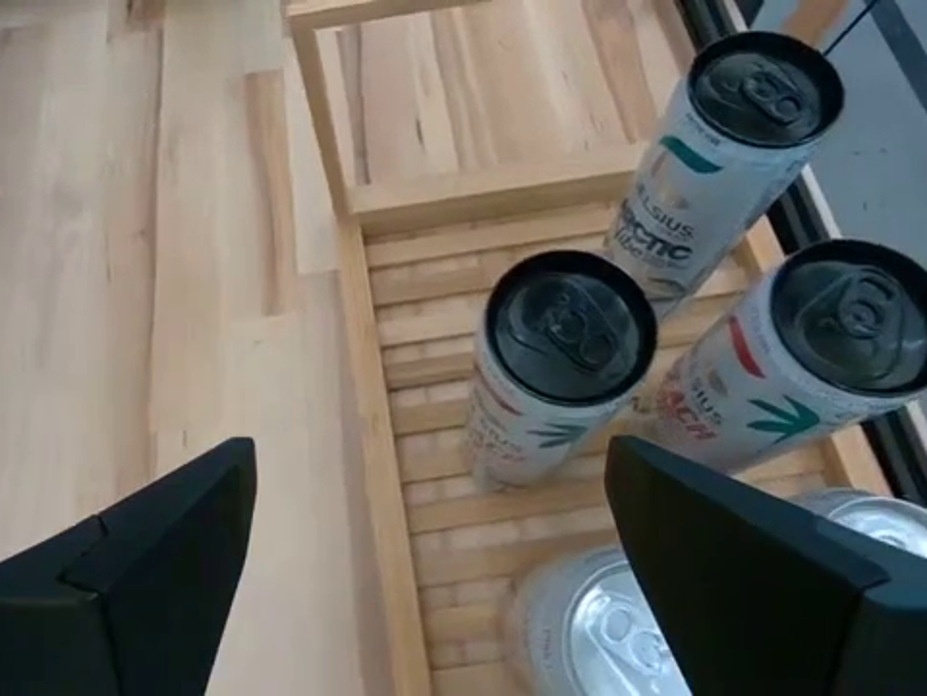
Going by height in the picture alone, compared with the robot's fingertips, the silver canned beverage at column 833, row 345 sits higher.
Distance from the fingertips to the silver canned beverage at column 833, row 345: 16.1 centimetres.
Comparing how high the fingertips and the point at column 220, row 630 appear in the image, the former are higher.
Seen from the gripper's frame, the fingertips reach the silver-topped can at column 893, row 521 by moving 16.0 centimetres right, 6.9 centimetres down and 7.8 centimetres forward.
